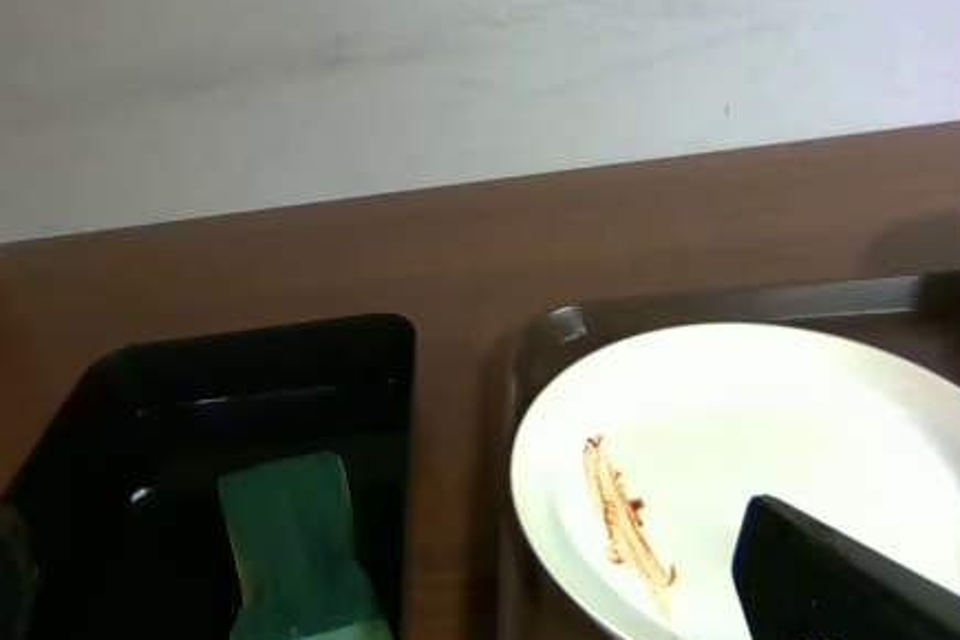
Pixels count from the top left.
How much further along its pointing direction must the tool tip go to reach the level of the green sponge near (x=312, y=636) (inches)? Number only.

3.7

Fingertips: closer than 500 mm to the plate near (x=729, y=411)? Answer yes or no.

yes

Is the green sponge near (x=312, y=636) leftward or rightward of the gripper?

left

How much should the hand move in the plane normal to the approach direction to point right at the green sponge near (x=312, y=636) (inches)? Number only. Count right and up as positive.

-1.0, -5.6

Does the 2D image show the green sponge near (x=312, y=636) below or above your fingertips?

below

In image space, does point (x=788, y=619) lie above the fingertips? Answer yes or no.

no

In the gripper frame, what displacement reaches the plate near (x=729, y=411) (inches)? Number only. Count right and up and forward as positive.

6.1, -4.8, 7.8

